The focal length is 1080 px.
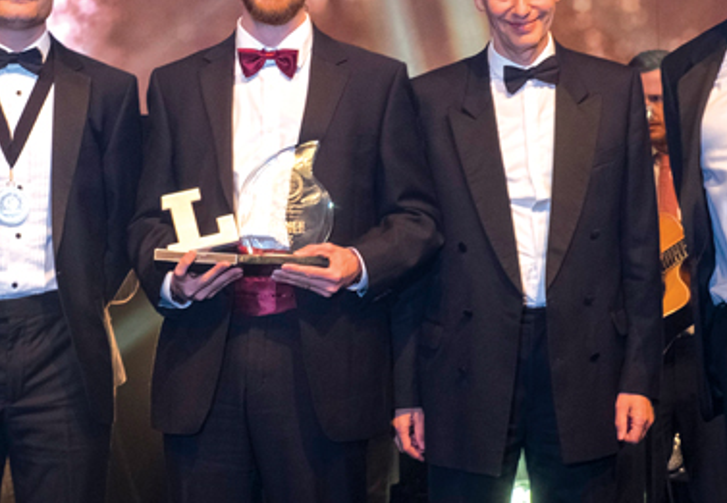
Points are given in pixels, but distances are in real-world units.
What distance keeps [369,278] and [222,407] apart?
464 millimetres

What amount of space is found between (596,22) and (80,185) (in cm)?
238

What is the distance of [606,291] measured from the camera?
8.76 ft

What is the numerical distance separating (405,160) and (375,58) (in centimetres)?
28

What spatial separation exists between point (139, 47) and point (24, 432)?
1912 millimetres

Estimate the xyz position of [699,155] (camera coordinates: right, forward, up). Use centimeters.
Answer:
(86, 283, 25)

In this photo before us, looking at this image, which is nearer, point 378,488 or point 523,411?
point 523,411

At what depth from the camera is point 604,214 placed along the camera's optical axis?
106 inches

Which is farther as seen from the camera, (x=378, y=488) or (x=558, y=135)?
(x=378, y=488)

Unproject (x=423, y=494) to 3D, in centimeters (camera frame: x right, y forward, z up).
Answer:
(20, 371, -82)

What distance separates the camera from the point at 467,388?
8.75 feet

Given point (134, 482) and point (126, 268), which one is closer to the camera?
point (126, 268)

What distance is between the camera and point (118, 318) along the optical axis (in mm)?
3730

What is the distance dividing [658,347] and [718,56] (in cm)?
79

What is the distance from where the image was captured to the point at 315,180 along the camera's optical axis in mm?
2554

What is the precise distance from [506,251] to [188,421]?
0.86m

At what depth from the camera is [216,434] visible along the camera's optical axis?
8.39 ft

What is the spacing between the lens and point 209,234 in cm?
258

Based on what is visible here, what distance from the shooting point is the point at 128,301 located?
374cm

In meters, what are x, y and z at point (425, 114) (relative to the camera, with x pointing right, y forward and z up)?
(0.16, 2.80, 0.36)

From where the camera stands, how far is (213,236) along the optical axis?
2.47 metres
